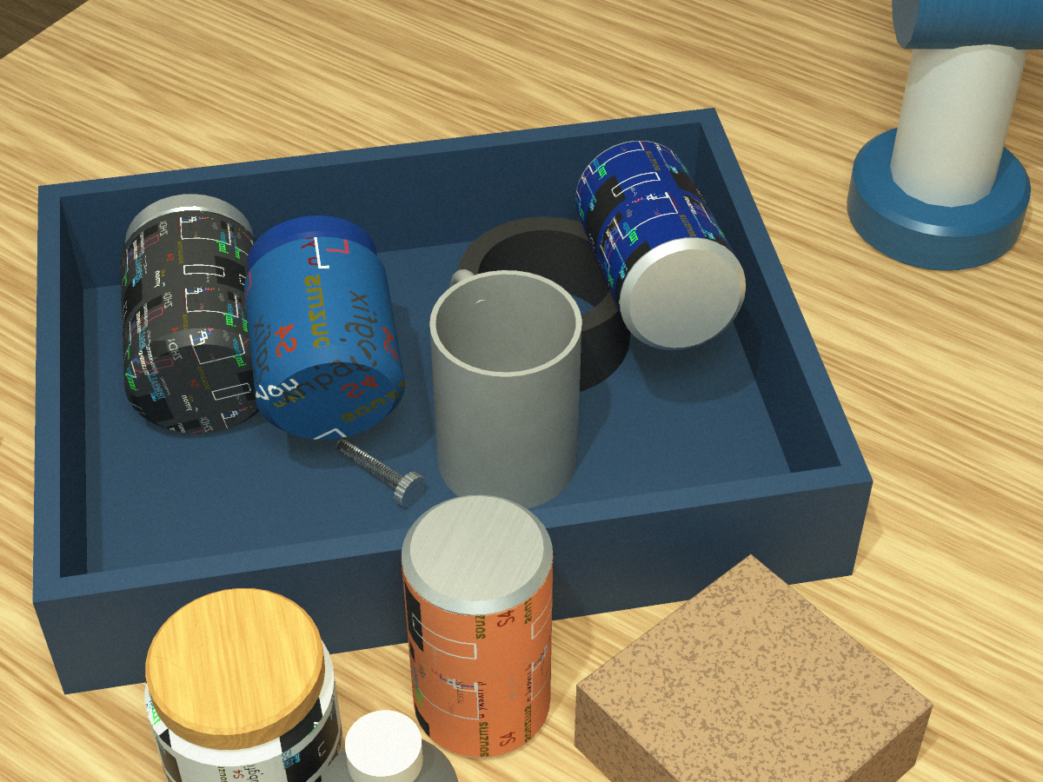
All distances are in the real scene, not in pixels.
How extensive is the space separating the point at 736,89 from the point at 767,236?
0.810 feet

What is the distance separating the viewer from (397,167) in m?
1.01

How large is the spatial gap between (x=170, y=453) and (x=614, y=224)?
0.896 ft

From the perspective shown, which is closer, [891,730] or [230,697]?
[230,697]

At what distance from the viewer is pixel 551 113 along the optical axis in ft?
3.80

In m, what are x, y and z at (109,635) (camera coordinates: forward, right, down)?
(0.816, -0.194, 0.116)

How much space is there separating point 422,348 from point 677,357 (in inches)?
5.80

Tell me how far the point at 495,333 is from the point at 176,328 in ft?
0.55

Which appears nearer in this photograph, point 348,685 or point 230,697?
point 230,697

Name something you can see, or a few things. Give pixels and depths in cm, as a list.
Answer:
- box [748, 695]: 77.9 cm

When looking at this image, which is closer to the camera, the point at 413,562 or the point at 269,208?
the point at 413,562

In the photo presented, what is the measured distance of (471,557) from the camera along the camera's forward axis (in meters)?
0.75

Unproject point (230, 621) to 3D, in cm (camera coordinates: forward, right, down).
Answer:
(71.1, -12.0, 9.5)

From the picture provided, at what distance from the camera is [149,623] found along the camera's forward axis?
2.673 ft

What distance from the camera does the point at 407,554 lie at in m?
0.75

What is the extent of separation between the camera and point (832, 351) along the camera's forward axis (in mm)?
1004

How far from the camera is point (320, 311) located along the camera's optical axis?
860 mm

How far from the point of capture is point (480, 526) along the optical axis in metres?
0.76
